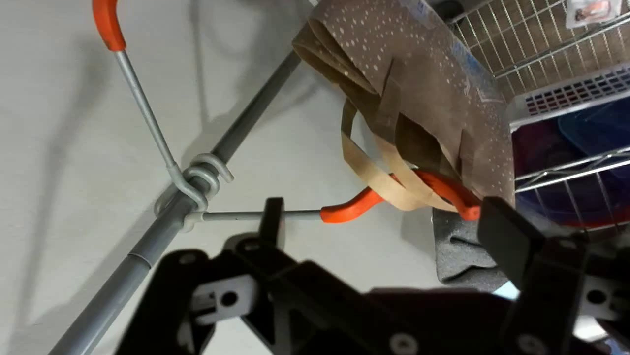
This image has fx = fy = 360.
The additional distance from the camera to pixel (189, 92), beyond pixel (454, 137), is 13 in.
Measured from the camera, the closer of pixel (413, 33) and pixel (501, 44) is pixel (413, 33).
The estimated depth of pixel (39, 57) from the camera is 21 in.
